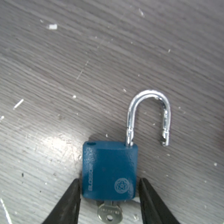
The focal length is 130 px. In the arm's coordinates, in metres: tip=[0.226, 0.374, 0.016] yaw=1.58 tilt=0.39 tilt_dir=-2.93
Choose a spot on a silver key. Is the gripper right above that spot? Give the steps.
Silver key: pixel (109, 212)
Spot straight below the gripper: (108, 185)
Gap right in the image ~ 0.001 m
Gap up in the image ~ -0.018 m
Image right, in the arm's axes = (cos(yaw), sin(yaw)) = (cos(1.58), sin(1.58)) = (-0.009, 1.000)
Image up, in the arm's axes = (-sin(yaw), cos(yaw)) = (-1.000, -0.009)
Move = gap right * image right + gap up * image up = 0.001 * (-0.009, 1.000) + (-0.018) * (-1.000, -0.009) = (0.018, 0.001) m
New position = tip + move = (0.226, 0.374) + (0.018, 0.001) = (0.244, 0.375) m
Length of the move = sqrt(0.018**2 + 0.001**2) = 0.018 m
Lined up (within 0.02 m)? 0.018 < 0.02, so yes
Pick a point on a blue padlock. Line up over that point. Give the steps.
Blue padlock: pixel (109, 170)
Spot straight below the gripper: (108, 185)
Gap right in the image ~ 0.002 m
Gap up in the image ~ 0.016 m
Image right, in the arm's axes = (cos(yaw), sin(yaw)) = (cos(1.58), sin(1.58)) = (-0.009, 1.000)
Image up, in the arm's axes = (-sin(yaw), cos(yaw)) = (-1.000, -0.009)
Move = gap right * image right + gap up * image up = 0.002 * (-0.009, 1.000) + 0.016 * (-1.000, -0.009) = (-0.016, 0.002) m
New position = tip + move = (0.226, 0.374) + (-0.016, 0.002) = (0.210, 0.376) m
Length of the move = sqrt((-0.016)**2 + 0.002**2) = 0.016 m
Lined up to begin with (within 0.02 m)? 0.016 < 0.02, so yes
